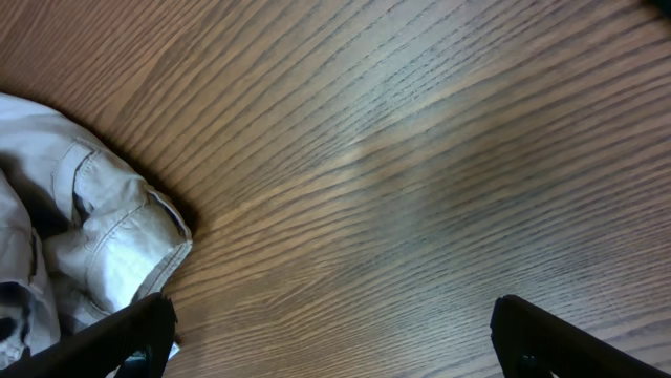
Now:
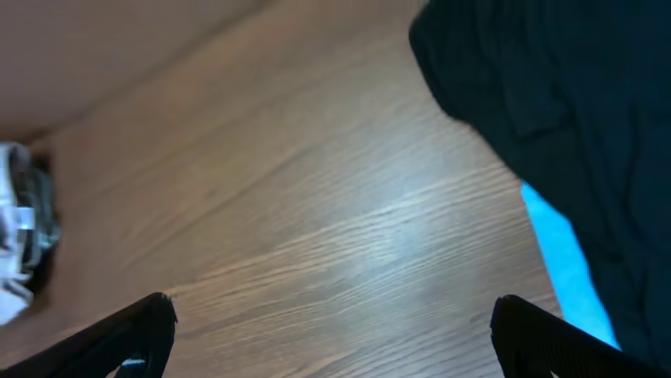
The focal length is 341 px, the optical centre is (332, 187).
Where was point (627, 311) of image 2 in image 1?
out of view
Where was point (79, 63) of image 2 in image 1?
out of view
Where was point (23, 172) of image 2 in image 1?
out of view
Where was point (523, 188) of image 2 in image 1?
out of view
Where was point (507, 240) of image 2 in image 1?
[632, 194]
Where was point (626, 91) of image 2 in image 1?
out of view
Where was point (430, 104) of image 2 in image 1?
out of view
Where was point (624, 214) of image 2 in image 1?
out of view
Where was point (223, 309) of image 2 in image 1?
hidden
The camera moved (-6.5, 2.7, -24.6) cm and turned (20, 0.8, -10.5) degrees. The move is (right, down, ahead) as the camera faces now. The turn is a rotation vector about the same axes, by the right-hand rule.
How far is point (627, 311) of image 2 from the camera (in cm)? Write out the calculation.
Match in image 1: out of view, so can't triangulate
Depth by eye ≈ 35.3 cm
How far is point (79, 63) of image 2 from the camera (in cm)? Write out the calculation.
Match in image 1: out of view, so can't triangulate
Depth by eye ≈ 53.1 cm
